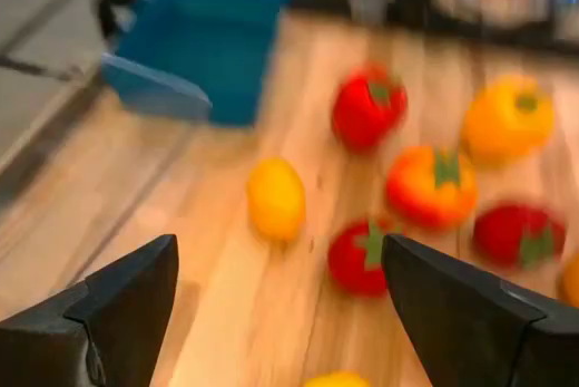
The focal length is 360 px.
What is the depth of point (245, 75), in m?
0.491
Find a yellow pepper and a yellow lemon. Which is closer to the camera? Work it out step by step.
Yellow pepper: pixel (507, 128), depth ≈ 36.5 cm
Yellow lemon: pixel (277, 196), depth ≈ 32.7 cm
Comparison: 32.7 < 36.5
Answer: yellow lemon
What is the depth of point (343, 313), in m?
0.316
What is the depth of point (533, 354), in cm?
5.7
